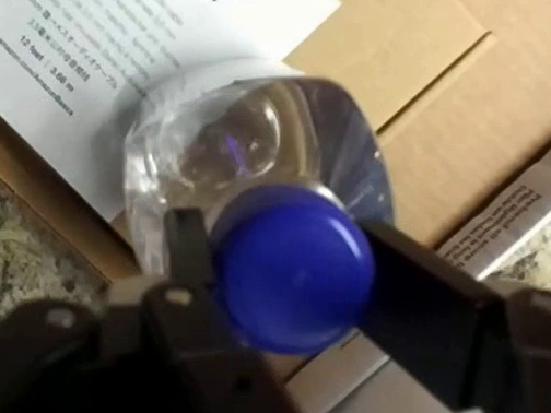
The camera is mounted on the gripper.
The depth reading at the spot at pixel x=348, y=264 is 15.8 centimetres.
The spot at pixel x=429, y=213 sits 37.0 centimetres from the camera.
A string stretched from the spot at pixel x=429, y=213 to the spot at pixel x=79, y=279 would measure 15.9 centimetres.
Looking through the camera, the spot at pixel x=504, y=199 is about 36.4 centimetres away.
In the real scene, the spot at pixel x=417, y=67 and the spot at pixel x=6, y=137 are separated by 16.9 centimetres, point to point.
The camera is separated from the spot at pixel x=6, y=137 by 32.3 centimetres.
